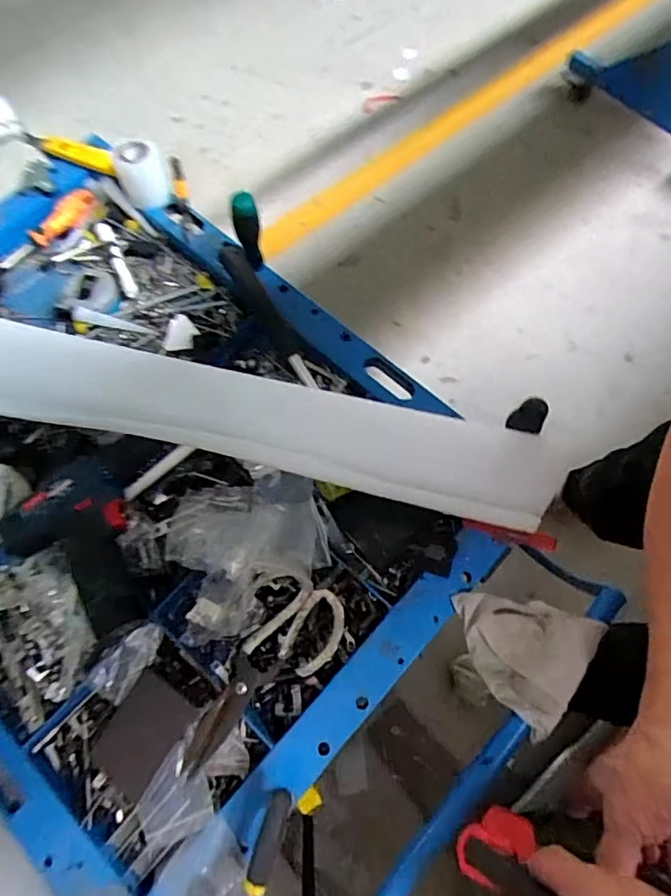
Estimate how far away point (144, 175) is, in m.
0.73
